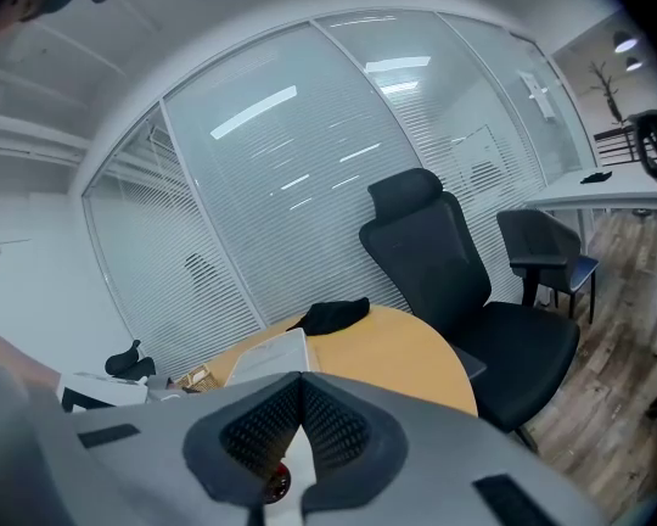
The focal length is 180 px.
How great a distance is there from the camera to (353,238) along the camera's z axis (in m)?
0.817

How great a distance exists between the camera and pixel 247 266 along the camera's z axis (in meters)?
0.809

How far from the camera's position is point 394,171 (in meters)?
0.797

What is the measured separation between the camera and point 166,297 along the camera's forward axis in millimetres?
796

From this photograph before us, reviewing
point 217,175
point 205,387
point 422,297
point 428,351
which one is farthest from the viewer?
point 217,175

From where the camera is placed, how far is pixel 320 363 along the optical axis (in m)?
0.405

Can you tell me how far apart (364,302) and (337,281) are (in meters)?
0.283

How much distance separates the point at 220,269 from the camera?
2.623ft

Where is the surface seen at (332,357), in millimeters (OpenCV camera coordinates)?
(14, 227, 413)

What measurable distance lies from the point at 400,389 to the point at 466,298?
0.627 meters

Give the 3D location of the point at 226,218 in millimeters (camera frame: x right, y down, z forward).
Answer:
(-473, -217, 779)

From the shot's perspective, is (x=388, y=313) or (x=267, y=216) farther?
(x=267, y=216)

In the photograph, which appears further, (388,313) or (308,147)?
(308,147)

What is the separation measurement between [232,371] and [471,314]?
3.002ft

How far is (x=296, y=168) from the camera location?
0.773 m

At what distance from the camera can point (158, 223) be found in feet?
2.469

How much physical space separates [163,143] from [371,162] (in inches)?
44.78

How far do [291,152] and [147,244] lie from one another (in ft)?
3.075

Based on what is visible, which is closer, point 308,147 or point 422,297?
point 422,297

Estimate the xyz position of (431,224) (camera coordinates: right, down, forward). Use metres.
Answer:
(0.424, -0.160, 0.717)

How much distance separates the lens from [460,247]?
27.86 inches

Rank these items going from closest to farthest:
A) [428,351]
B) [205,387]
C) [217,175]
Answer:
1. [428,351]
2. [205,387]
3. [217,175]

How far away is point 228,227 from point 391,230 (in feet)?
2.361
